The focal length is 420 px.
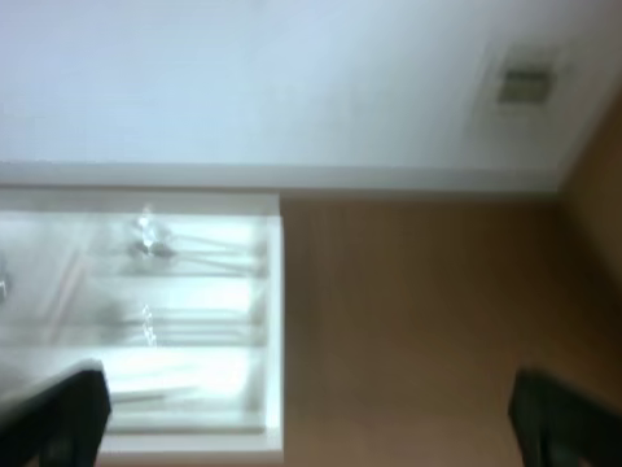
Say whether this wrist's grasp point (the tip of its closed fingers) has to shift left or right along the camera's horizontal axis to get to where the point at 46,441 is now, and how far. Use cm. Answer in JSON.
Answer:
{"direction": "left", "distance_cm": 4.5}

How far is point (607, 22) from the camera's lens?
59.5cm

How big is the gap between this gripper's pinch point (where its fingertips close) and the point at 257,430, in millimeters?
394

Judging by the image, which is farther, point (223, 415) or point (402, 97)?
point (402, 97)

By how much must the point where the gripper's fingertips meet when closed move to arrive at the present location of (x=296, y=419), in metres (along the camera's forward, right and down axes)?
(0.398, -0.016, 0.184)

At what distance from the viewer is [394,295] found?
628mm

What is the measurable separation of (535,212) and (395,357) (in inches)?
16.94

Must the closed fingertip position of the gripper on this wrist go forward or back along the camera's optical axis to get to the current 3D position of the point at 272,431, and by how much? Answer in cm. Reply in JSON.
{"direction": "forward", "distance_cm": 34.0}

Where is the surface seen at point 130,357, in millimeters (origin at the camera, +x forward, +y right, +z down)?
(492, -214, 146)

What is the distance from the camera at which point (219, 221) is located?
25.28 inches

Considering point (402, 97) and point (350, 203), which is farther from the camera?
point (350, 203)

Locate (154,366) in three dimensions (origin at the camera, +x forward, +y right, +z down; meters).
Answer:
(0.505, -0.189, 0.161)

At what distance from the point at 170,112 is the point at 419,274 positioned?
0.463 metres

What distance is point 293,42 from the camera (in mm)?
586

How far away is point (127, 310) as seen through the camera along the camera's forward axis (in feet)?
1.834

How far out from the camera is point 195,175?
744 millimetres

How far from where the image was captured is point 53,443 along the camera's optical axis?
0.248 ft

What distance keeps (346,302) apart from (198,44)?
41.9 centimetres

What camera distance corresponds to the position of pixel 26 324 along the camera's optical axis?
1.742ft

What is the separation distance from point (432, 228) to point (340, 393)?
13.42 inches

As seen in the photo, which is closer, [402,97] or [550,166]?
[402,97]

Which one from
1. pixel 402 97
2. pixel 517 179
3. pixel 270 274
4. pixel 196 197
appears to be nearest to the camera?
pixel 270 274

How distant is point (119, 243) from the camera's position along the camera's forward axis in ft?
2.059

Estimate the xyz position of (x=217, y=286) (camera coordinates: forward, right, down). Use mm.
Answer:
(578, -129, 72)

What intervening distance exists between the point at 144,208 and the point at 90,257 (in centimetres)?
12.9

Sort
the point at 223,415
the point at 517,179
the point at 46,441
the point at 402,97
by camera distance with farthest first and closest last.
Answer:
the point at 517,179 → the point at 402,97 → the point at 223,415 → the point at 46,441

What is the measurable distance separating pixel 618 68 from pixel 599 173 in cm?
17.0
